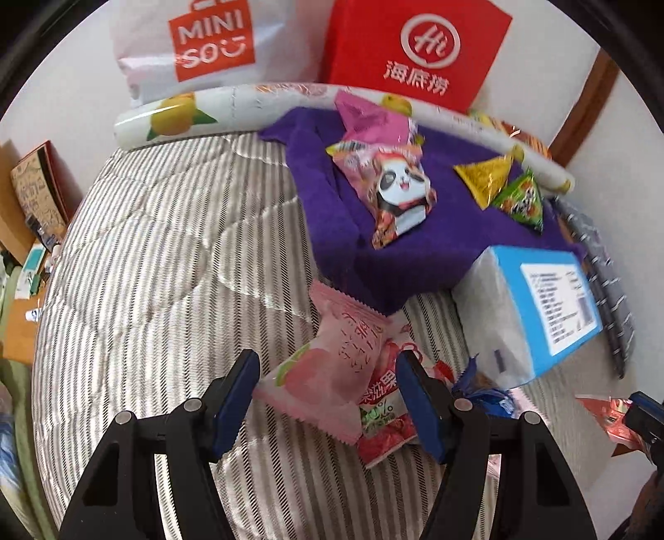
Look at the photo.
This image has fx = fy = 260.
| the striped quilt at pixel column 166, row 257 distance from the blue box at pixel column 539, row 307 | 25.3 cm |
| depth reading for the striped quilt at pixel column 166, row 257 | 15.7 cm |
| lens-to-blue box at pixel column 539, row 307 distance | 11.8 cm |
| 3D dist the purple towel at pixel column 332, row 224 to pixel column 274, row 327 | 6.9 cm |
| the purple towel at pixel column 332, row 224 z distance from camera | 13.8 cm |
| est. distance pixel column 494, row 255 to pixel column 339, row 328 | 10.7 cm |
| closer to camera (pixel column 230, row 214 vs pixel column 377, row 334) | pixel column 377, row 334 |
